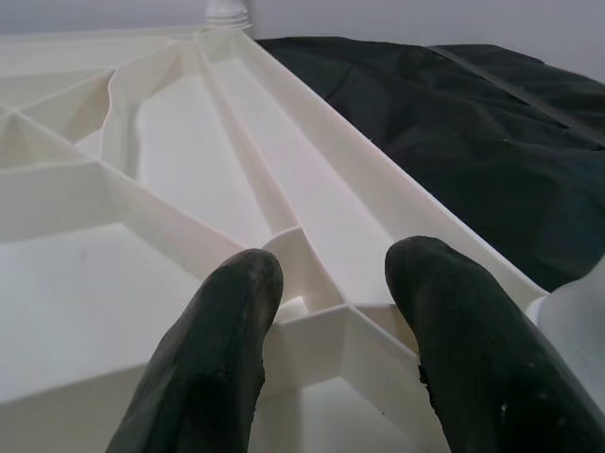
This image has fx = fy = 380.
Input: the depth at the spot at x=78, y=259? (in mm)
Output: 136 millimeters
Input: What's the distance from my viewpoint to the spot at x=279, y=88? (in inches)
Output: 10.6 inches
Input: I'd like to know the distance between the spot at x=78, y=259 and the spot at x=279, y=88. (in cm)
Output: 18.2 centimeters
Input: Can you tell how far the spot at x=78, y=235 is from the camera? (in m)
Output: 0.152 meters
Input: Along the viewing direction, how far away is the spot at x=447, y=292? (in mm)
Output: 71 millimeters
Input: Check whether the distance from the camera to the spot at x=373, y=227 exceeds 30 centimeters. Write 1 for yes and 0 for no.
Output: 0
